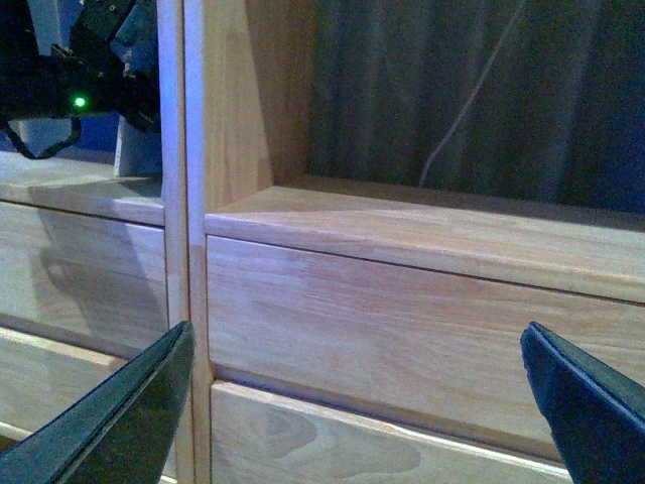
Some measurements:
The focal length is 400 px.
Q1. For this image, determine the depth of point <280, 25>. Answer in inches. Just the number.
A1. 17.2

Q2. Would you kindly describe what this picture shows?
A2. A wooden shelf or drawer unit with a dark back panel is seen between two dark gripper fingers, with a black device and cables at the upper left.

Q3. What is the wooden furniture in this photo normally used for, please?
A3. Storing or holding things.

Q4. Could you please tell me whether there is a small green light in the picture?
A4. Yes, there is.

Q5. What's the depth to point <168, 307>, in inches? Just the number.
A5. 15.3

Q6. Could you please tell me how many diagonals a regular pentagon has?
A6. A regular pentagon has five diagonals.

